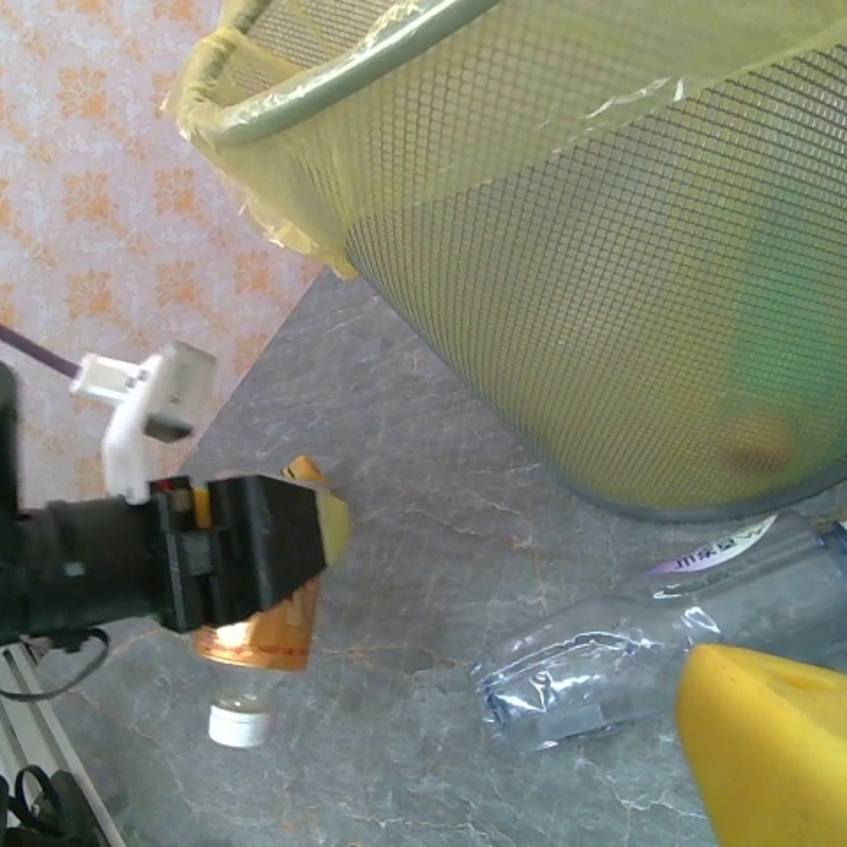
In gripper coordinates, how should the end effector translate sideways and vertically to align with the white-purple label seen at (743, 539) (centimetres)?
Move 16.5 cm right and 9.1 cm down.

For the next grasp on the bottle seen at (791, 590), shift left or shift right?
Should be right.

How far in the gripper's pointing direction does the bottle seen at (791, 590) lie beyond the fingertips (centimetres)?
About 13.2 cm.

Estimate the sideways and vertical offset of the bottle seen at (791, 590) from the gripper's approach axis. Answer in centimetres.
The gripper should go 17.1 cm right and 9.6 cm down.

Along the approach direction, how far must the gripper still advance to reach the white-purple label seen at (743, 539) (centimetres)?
Roughly 15.6 cm ahead of the tips.

